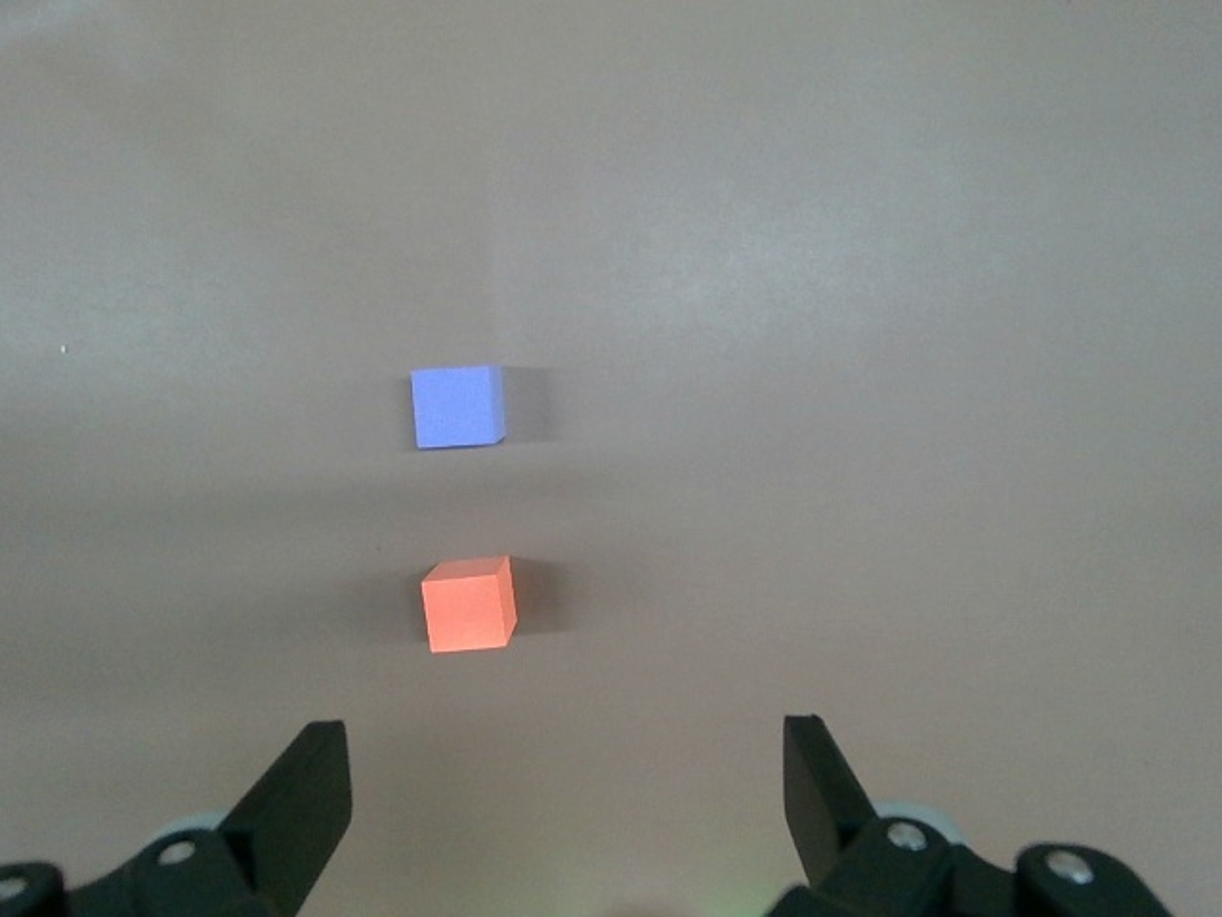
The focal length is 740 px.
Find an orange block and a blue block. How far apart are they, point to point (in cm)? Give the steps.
Orange block: pixel (468, 593), depth: about 59.6 cm
Blue block: pixel (461, 400), depth: about 56.9 cm
Gap in the image plane: about 15.3 cm
Depth gap = 59.6 - 56.9 = 2.7 cm
Distance = sqrt(gap in the image plane^2 + depth gap^2) = sqrt(15.3^2 + 2.7^2) = 15.5 cm
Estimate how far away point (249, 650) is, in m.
0.671
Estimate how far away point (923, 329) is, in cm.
61.5
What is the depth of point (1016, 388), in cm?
62.0
